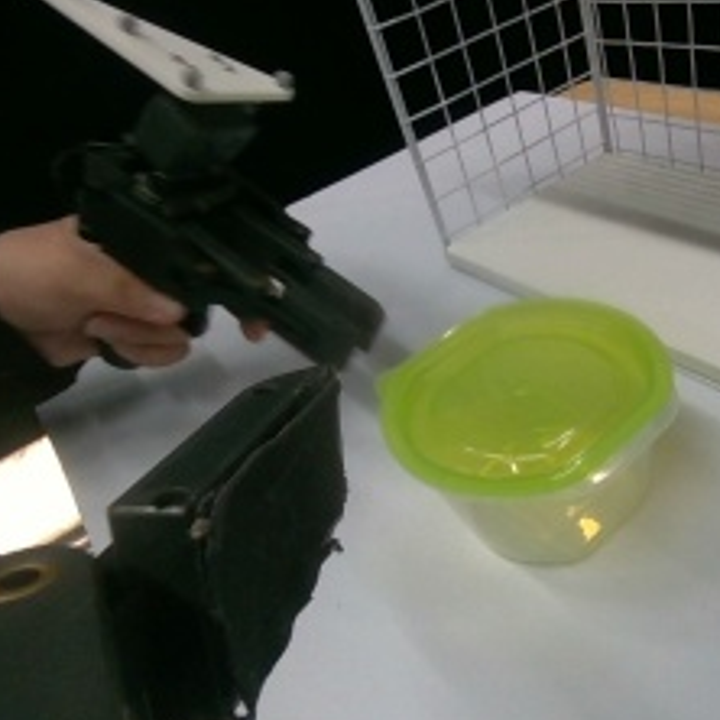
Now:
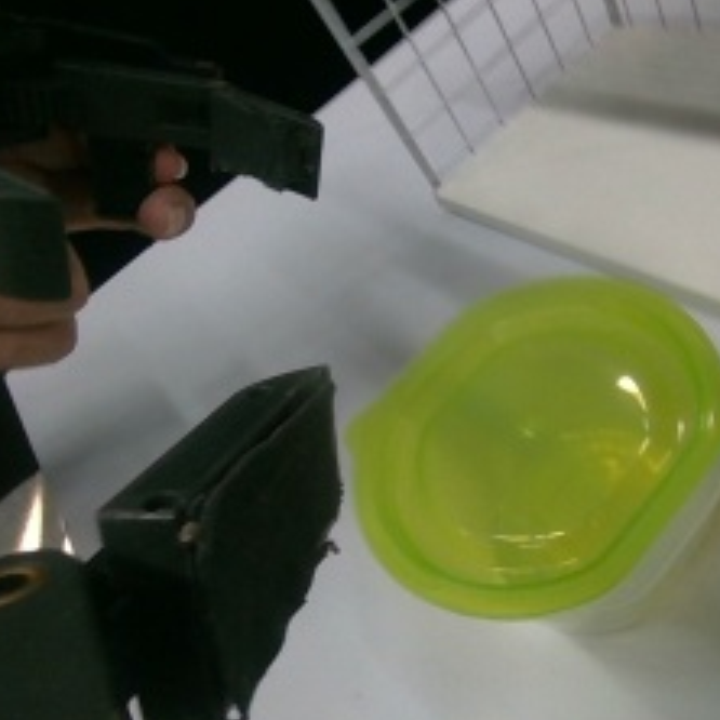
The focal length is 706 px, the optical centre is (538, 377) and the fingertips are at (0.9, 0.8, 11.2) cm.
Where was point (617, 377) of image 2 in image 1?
[593, 367]
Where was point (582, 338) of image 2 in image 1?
[569, 342]
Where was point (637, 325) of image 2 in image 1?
[613, 338]
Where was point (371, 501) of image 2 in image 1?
[395, 426]
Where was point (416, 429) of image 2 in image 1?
[434, 384]
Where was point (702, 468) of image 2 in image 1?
[644, 424]
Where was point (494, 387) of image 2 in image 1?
[497, 364]
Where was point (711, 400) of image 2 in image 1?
[658, 391]
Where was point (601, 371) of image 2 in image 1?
[581, 362]
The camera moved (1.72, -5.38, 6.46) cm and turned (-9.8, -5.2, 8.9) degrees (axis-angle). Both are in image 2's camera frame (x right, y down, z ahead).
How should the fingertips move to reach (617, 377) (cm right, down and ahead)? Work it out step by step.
Match in image 1: (593, 367)
Lens distortion: small
Corrected for the turn = (593, 367) rotated by (9.8, 5.2, -8.9) degrees = (648, 231)
Parallax in y = 231 − 377 = -146 px
Pixels from centre = 231 − 377 = -146 px
Depth = (focal length × move down − pixels from centre × move ahead) ÷ parallax = (706 × (-5.38) − (-146) × 6.46) ÷ (-146) = (-3798.28 − (-943.16)) ÷ (-146) = -2855.12 ÷ (-146) = 19.6 cm
Right of the camera = (x − centre x) × depth ÷ focal length = (617 − 538) × 19.6 ÷ 706 = 2.2 cm
Down from the camera = (y − centre y) × depth ÷ focal length = (377 − 377) × 19.6 ÷ 706 = 0.0 cm
From the fingertips = (right, down, depth) − fingertips = (2.2, 0.0, 19.6) − (0.9, 0.8, 11.2) = (1.3, -0.8, 8.4) cm
Between the fingers? no
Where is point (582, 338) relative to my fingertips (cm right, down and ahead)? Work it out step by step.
Match in image 1: (569, 342)
Lens distortion: small
Corrected for the turn = (569, 342) rotated by (9.8, 5.2, -8.9) degrees = (619, 209)
Parallax in y = 209 − 338 = -129 px
Pixels from centre = 209 − 377 = -168 px
Depth = (focal length × move down − pixels from centre × move ahead) ÷ parallax = (706 × (-5.38) − (-168) × 6.46) ÷ (-129) = (-3798.28 − (-1085.28)) ÷ (-129) = -2713 ÷ (-129) = 21.0 cm
Right of the camera = (x − centre x) × depth ÷ focal length = (582 − 538) × 21.0 ÷ 706 = 1.3 cm
Down from the camera = (y − centre y) × depth ÷ focal length = (338 − 377) × 21.0 ÷ 706 = -1.2 cm
From the fingertips = (right, down, depth) − fingertips = (1.3, -1.2, 21.0) − (0.9, 0.8, 11.2) = (0.4, -2.0, 9.8) cm
Between the fingers? no
